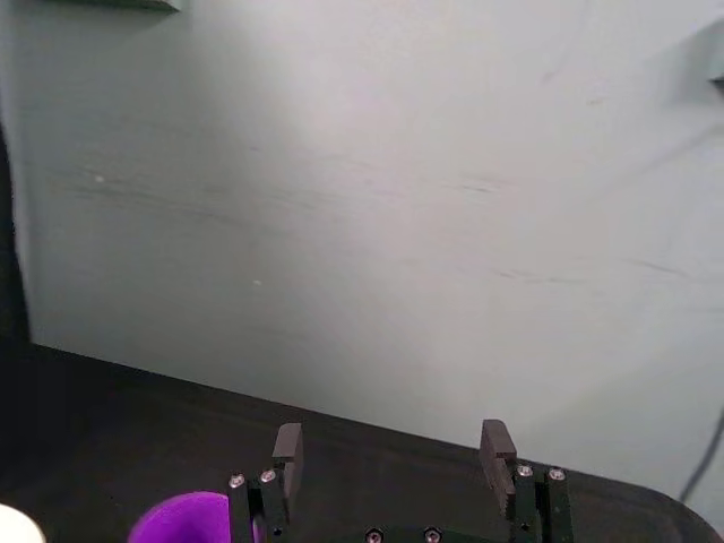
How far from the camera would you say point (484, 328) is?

approx. 746 mm

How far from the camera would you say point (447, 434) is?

approx. 807 mm

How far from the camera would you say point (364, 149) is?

approx. 712 mm

